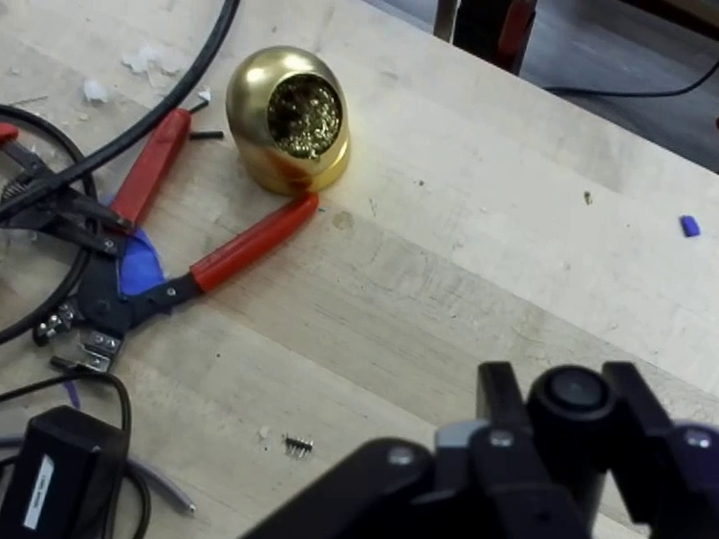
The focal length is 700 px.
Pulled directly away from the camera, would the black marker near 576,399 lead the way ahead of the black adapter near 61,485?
no

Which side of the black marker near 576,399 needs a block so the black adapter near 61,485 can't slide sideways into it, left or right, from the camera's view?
left

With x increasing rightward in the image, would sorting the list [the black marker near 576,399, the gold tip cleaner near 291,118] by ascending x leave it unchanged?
no

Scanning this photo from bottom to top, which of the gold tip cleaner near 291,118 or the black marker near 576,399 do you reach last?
the gold tip cleaner

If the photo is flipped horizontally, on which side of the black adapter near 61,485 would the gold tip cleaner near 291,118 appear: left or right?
left

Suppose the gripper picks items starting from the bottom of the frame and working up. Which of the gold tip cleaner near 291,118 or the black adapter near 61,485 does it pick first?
the black adapter

